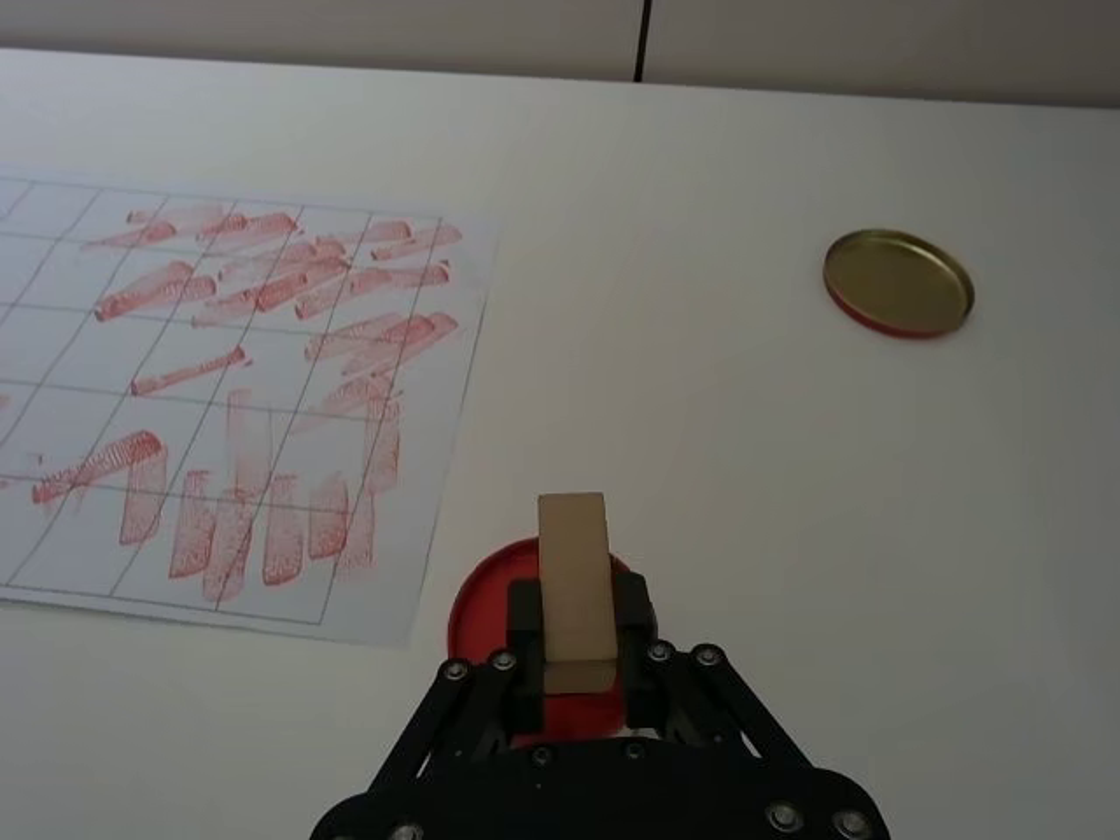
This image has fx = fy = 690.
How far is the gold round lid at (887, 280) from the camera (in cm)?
29.2
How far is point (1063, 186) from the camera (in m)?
0.356
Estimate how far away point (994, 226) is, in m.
0.337
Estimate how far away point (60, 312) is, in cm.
28.0
